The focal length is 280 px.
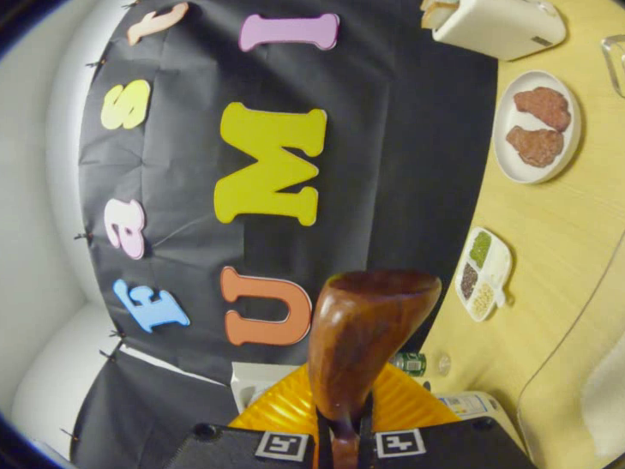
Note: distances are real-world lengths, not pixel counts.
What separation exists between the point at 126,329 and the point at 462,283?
4.134 feet

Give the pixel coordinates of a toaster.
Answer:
[495,16]

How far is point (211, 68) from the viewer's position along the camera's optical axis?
0.650 meters

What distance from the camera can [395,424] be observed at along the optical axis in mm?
71

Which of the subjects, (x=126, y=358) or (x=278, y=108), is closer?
(x=278, y=108)

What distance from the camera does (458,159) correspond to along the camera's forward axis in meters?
0.621

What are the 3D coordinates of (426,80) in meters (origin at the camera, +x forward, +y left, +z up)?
(0.566, -0.282, 0.459)

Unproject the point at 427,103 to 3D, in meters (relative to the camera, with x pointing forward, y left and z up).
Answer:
(0.590, -0.284, 0.386)

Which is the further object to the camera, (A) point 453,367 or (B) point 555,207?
(A) point 453,367

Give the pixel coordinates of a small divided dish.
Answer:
[483,273]

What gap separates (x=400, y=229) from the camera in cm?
70.9

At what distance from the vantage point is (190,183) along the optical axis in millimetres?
764

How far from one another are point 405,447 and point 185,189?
0.858 m

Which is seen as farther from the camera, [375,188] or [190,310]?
[190,310]

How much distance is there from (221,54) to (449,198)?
32.40 inches

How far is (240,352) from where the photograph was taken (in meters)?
0.824

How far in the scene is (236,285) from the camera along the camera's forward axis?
80.9cm

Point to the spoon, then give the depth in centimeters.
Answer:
[358, 339], 7.0 centimeters

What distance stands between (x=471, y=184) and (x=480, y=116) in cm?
21.9

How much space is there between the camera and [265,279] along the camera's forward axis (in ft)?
2.620
